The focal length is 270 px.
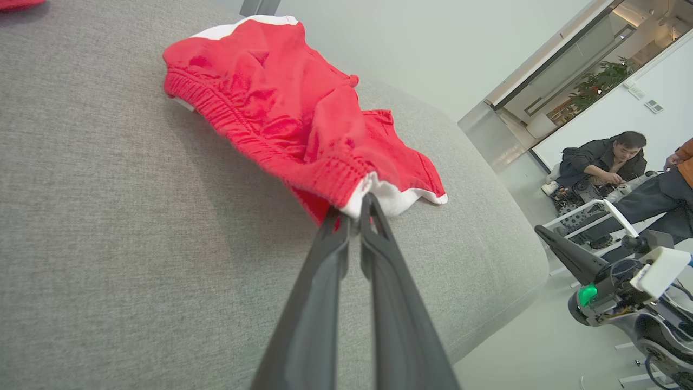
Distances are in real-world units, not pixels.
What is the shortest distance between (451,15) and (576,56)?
13.994ft

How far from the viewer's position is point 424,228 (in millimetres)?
306

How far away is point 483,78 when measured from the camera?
42.75 inches

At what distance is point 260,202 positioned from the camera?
0.643 ft

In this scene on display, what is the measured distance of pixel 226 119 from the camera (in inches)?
7.01

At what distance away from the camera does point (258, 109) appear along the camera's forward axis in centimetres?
19.5

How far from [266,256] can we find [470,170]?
18.03 inches

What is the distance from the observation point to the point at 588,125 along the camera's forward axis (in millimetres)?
3397

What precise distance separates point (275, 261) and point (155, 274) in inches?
2.74

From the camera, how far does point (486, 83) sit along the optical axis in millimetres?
1115

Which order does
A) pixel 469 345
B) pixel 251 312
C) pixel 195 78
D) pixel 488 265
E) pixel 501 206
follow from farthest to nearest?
pixel 501 206 > pixel 488 265 > pixel 469 345 > pixel 195 78 > pixel 251 312

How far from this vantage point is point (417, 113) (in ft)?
1.74

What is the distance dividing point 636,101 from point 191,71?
4754 mm

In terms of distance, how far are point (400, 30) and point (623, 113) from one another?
4.01m

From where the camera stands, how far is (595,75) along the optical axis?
11.529 feet

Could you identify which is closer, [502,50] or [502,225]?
[502,225]

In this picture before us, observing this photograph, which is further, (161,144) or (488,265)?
(488,265)

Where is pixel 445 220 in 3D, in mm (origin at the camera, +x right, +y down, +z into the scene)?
(129, 46, 347)

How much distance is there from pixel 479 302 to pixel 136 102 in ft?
1.30

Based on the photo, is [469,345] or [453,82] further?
[453,82]

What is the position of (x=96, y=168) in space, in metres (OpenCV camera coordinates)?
(-0.144, -0.010, 0.145)

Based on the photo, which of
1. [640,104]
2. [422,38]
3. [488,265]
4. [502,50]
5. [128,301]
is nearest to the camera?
[128,301]

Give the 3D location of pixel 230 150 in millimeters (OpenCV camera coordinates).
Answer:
(-91, -27, 204)
